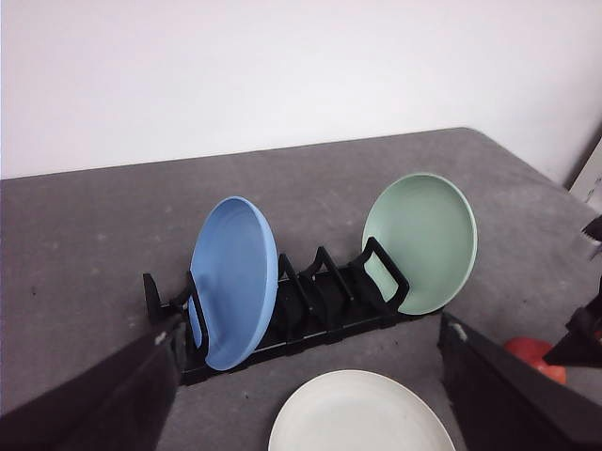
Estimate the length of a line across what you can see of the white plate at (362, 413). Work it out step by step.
True size ≈ 17.6 cm
Edges: (280, 410), (431, 410)
Apparent size = 431 − 280 = 151 px
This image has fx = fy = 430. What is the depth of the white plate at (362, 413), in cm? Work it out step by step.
Distance = focal length × true size / apparent size = 430 × 17.6 / 151 = 50.1 cm
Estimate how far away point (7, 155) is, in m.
0.71
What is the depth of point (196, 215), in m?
0.73
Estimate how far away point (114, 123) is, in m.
0.76
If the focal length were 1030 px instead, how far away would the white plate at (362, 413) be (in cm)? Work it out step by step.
Distance = focal length × true size / apparent size = 1030 × 17.6 / 151 = 120.1 cm
